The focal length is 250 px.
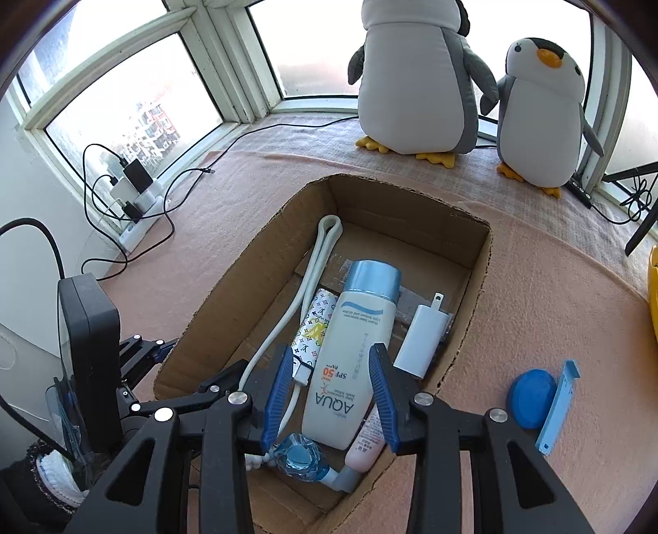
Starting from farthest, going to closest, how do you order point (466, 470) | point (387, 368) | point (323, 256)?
point (323, 256)
point (466, 470)
point (387, 368)

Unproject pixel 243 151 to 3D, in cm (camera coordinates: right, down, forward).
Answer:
(-17.1, -26.5, 43.1)

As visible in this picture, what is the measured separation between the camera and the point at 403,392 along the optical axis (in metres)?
0.081

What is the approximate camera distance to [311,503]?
0.143m

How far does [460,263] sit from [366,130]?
24.9 cm

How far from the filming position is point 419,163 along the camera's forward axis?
1.001ft

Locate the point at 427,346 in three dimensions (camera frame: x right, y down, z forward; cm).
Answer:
(6.3, 3.9, 15.3)

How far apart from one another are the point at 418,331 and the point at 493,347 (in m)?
0.083

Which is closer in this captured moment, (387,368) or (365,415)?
(387,368)

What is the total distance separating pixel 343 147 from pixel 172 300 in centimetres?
33.6

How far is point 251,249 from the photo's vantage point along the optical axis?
0.670 ft

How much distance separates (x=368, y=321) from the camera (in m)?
0.176

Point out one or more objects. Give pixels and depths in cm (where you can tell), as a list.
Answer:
- cardboard box (481, 288)
- white sunscreen bottle (352, 349): 17.0 cm
- blue round lid (531, 403): 13.4 cm
- white charger plug (422, 341): 15.5 cm
- small pink tube (364, 444): 14.1 cm
- light blue strip (559, 407)

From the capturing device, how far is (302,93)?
1.533ft

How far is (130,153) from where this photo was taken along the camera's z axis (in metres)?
0.352

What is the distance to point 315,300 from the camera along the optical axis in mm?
210

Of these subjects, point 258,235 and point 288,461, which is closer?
point 288,461

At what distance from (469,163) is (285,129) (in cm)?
36.0
